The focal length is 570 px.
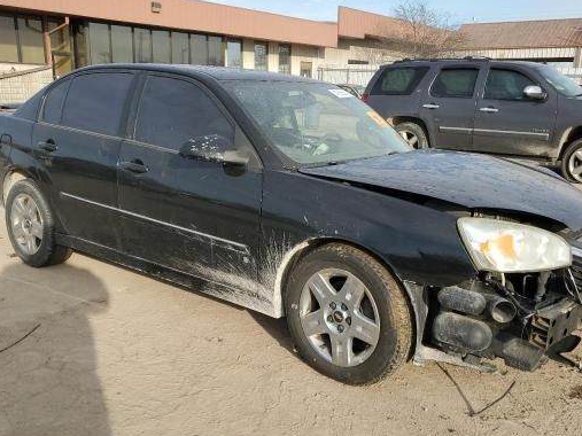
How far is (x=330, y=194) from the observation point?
2982mm

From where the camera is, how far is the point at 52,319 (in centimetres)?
381

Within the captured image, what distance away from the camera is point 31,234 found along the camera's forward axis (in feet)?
15.6

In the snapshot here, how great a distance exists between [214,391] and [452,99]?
7.36 m

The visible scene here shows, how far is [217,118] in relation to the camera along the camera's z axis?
3523mm

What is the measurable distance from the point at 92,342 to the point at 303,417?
4.90 feet

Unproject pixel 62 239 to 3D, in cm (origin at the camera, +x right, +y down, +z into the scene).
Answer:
(-180, 17, 451)

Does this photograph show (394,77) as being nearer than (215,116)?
No

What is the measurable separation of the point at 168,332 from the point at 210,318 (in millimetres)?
322

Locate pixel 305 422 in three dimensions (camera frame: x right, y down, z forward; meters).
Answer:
(0.07, 1.00, 2.74)

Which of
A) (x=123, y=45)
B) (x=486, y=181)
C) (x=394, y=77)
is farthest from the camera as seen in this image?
(x=123, y=45)

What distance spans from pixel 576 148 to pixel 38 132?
7.38 m

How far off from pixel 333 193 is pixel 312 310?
685 mm

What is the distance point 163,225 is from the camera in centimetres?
368

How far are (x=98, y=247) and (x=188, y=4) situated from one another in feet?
84.6

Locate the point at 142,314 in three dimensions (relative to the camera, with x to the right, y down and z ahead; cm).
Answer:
(-102, 67, 393)

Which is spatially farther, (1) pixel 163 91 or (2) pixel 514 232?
(1) pixel 163 91

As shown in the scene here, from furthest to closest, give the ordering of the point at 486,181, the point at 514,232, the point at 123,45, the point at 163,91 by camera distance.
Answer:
the point at 123,45 > the point at 163,91 > the point at 486,181 > the point at 514,232

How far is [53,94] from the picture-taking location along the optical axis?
4.69 meters

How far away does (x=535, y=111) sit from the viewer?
846cm

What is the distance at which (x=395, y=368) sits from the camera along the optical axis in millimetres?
2859

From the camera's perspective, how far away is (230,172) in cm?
333
